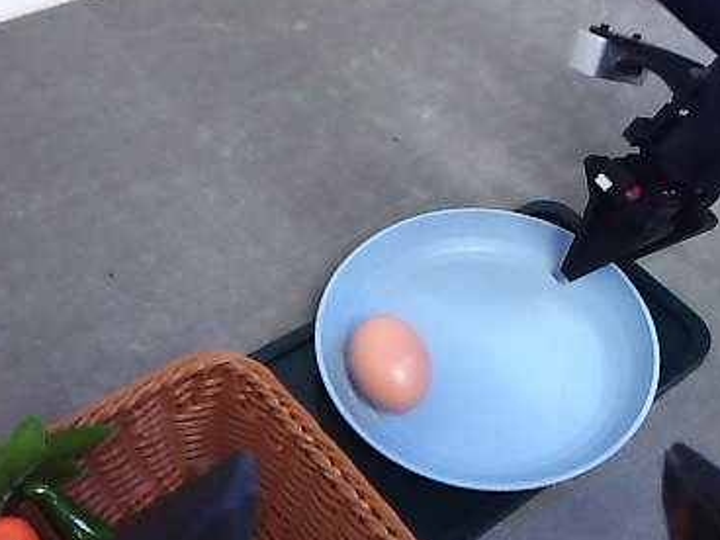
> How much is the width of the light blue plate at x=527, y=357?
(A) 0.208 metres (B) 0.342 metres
A
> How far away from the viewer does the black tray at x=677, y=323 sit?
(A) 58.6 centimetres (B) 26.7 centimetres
A
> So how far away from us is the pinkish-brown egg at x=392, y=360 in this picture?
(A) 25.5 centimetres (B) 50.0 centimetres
B
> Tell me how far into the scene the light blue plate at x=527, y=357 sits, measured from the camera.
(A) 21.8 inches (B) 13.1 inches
A
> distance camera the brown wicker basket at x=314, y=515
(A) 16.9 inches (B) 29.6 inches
A
